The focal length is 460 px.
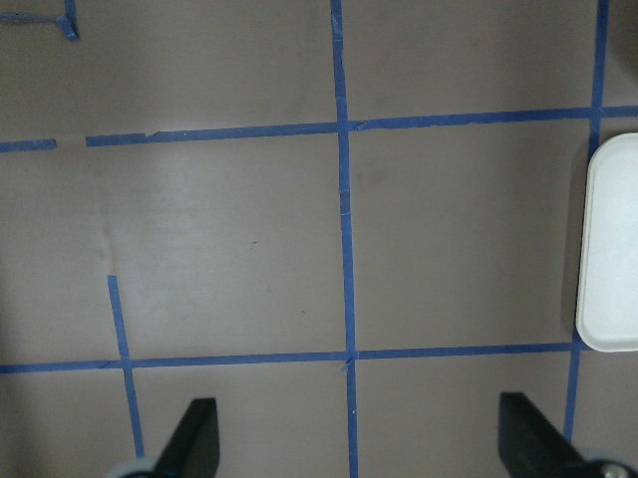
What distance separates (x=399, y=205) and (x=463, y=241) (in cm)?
7.5

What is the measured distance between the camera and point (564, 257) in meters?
0.47

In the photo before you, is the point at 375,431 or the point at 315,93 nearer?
the point at 315,93

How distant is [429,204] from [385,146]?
72 mm

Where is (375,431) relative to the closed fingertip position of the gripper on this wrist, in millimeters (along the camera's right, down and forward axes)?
(49, 159, 361)

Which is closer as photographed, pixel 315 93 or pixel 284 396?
pixel 315 93

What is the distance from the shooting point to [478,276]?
1.559 ft

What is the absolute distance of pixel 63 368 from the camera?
0.51 meters

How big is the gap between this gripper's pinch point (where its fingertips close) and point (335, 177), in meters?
0.32

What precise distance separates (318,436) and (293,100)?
1.203 ft

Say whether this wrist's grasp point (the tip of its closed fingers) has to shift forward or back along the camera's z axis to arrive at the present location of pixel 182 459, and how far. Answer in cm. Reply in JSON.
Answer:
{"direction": "back", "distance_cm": 4.9}

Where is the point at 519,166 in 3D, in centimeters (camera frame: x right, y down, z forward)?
(19.2, -7.0, 44.8)

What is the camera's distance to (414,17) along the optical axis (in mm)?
418

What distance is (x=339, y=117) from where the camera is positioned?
44.1cm

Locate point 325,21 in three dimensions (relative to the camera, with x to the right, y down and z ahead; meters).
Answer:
(0.004, -0.198, 0.421)

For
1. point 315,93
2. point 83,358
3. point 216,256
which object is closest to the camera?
point 315,93

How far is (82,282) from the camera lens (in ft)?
1.59

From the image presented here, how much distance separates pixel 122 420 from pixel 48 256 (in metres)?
0.20

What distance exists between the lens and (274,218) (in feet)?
1.53

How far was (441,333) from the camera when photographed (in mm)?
491

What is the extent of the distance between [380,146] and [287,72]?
11.2 centimetres

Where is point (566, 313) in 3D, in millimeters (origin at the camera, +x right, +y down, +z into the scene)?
(256, 77, 482)

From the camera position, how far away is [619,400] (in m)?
0.51

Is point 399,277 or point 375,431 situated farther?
point 375,431

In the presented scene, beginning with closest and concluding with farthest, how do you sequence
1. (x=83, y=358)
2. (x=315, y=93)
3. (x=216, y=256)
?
(x=315, y=93) < (x=216, y=256) < (x=83, y=358)

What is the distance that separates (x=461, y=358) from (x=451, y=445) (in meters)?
0.11

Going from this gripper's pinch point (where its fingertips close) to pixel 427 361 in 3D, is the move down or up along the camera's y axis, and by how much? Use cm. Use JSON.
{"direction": "down", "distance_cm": 7.5}
